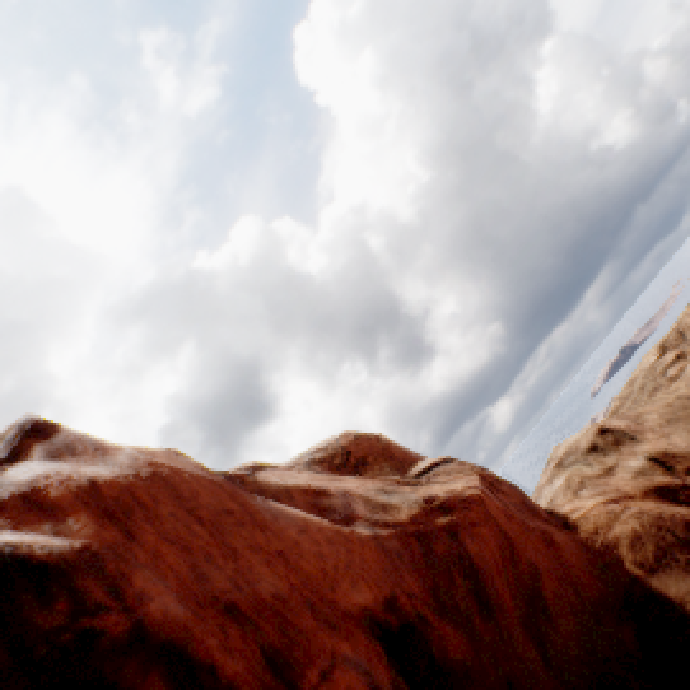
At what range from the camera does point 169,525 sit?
598 centimetres

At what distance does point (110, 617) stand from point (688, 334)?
48.3ft

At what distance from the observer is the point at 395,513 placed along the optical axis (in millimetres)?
8652

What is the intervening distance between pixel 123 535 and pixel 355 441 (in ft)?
26.7

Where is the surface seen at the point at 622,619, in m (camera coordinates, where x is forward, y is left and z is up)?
(7.99, -2.88, -2.84)

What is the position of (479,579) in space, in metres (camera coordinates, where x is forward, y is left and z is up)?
(7.48, -1.30, -2.22)

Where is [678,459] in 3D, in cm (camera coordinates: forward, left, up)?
(1153, -498, -171)

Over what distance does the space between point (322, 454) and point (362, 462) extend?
2.25 ft

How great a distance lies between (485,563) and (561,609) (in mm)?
1140

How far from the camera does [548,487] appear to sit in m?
13.9

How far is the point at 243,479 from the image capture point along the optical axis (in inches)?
347

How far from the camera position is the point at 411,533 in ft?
25.8

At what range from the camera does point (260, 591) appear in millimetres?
5885

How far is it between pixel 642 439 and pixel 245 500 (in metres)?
8.45

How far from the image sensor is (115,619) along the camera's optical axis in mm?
4634

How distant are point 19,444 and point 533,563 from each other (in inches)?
194

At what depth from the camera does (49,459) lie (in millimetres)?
6716

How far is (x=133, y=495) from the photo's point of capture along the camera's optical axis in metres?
6.11
